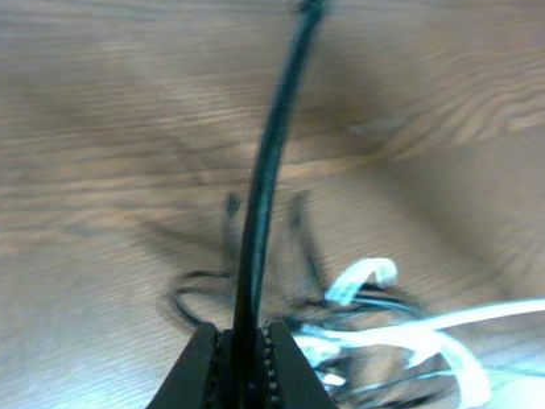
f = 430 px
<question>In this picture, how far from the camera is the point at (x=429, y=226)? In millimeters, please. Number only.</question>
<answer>503</answer>
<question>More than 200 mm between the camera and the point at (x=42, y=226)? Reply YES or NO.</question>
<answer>YES.</answer>
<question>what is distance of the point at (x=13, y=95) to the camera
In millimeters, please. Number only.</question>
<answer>333</answer>
